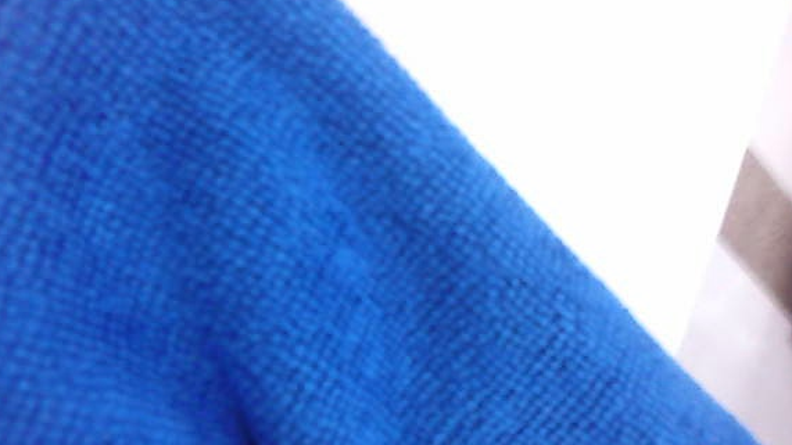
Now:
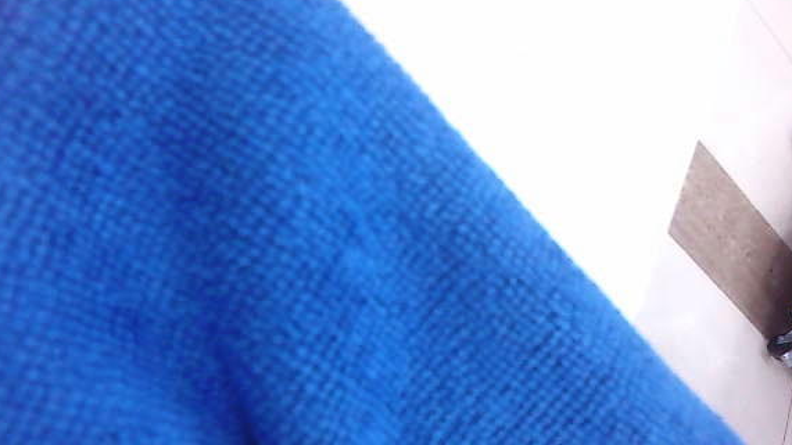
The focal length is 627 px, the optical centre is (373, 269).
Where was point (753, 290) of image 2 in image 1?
[782, 275]
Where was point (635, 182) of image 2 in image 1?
[705, 135]
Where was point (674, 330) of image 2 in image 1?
[702, 318]
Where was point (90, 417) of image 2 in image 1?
moved
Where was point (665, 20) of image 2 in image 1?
out of view
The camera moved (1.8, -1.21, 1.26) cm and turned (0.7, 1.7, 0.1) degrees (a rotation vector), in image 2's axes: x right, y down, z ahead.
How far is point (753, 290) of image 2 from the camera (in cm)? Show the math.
Match in image 1: (782, 275)
Lens distortion: small
Corrected for the turn = (782, 275) rotated by (-0.7, -1.7, -0.1) degrees = (756, 282)
Disparity in y = 282 - 290 = -8 px, too small to triangulate
Estimated depth ≈ 171.7 cm
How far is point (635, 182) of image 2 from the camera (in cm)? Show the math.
Match in image 1: (705, 135)
Lens distortion: small
Corrected for the turn = (705, 135) rotated by (-0.7, -1.7, -0.1) degrees = (681, 144)
Disparity in x = 681 - 635 = 46 px
Pixels from centre = 681 - 373 = 308 px
Depth = (focal length × move right - pixels from centre × move ahead) / disparity = (627 × 1.8 - 308 × 1.26) / 46 = (1128.6 - 388.08) / 46 = 740.52 / 46 = 16.1 cm
